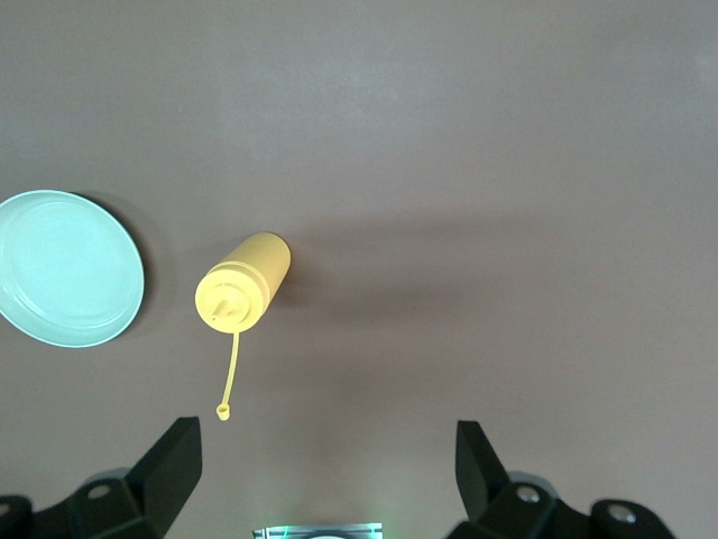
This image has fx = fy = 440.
Depth to the point at x=359, y=395, please. -> ~60.1 centimeters
Give me the range from the camera to the point at x=47, y=24. -> ~47.4 centimeters
So how far away from us is the point at x=168, y=403 in this picture? -> ~60.3 centimeters
